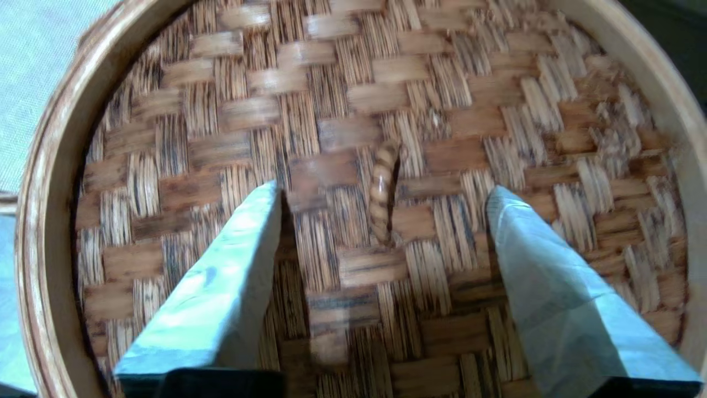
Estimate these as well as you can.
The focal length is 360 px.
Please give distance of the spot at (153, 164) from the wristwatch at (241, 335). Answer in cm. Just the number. Not in frame.
